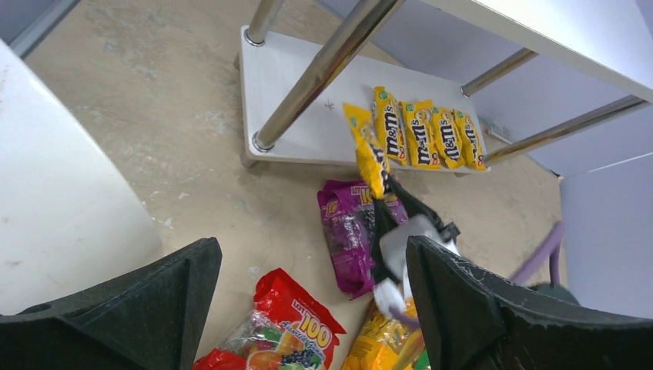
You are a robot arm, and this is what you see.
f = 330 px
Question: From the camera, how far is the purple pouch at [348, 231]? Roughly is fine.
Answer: Approx. 46 cm

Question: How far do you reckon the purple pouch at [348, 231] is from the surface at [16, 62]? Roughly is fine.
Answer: Approx. 37 cm

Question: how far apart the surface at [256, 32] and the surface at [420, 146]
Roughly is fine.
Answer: Approx. 30 cm

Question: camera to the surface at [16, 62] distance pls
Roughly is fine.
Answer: Approx. 16 cm

